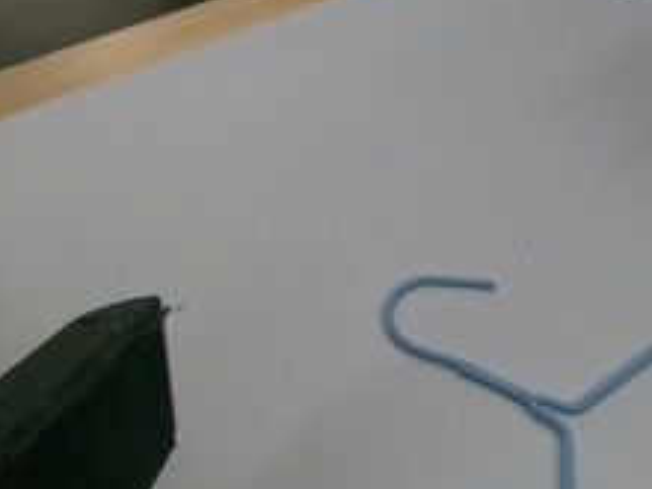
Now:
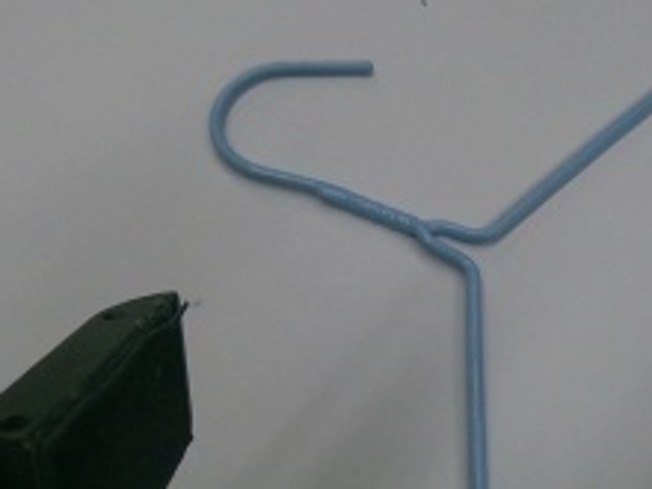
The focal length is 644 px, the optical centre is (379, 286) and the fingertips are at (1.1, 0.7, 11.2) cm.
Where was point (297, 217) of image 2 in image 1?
[440, 384]
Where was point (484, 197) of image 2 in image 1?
[575, 380]
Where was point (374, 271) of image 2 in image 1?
[493, 427]
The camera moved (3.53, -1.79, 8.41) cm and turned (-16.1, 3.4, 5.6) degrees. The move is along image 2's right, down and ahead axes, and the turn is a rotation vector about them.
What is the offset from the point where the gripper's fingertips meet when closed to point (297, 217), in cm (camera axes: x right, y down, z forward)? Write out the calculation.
Same point in image 1: (440, 384)
Lens distortion: small
Corrected for the turn = (440, 384) rotated by (16.1, -3.4, -5.6) degrees = (402, 197)
Disparity in x = 402 - 297 = 105 px
Pixels from centre = 402 - 379 = 23 px
Depth = (focal length · move right - pixels from centre · move ahead) / disparity = (644 · 3.53 - 23 · 8.41) / 105 = (2273.32 - 193.43) / 105 = 2079.89 / 105 = 19.8 cm
Right of the camera = (x - centre x) · depth / focal length = (297 - 379) · 19.8 / 644 = -2.5 cm
Down from the camera = (y - centre y) · depth / focal length = (217 - 286) · 19.8 / 644 = -2.1 cm
From the fingertips = (right, down, depth) - fingertips = (-2.5, -2.1, 19.8) - (1.1, 0.7, 11.2) = (-3.6, -2.8, 8.6) cm
Between the fingers? no
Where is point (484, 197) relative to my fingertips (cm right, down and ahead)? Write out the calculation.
Same point in image 1: (575, 380)
Lens distortion: small
Corrected for the turn = (575, 380) rotated by (16.1, -3.4, -5.6) degrees = (534, 180)
Disparity in x = 534 - 484 = 50 px
Pixels from centre = 534 - 379 = 155 px
Depth = (focal length · move right - pixels from centre · move ahead) / disparity = (644 · 3.53 - 155 · 8.41) / 50 = (2273.32 - 1303.55) / 50 = 969.77 / 50 = 19.4 cm
Right of the camera = (x - centre x) · depth / focal length = (484 - 379) · 19.4 / 644 = 3.2 cm
Down from the camera = (y - centre y) · depth / focal length = (197 - 286) · 19.4 / 644 = -2.7 cm
From the fingertips = (right, down, depth) - fingertips = (3.2, -2.7, 19.4) - (1.1, 0.7, 11.2) = (2.1, -3.4, 8.2) cm
Between the fingers? no
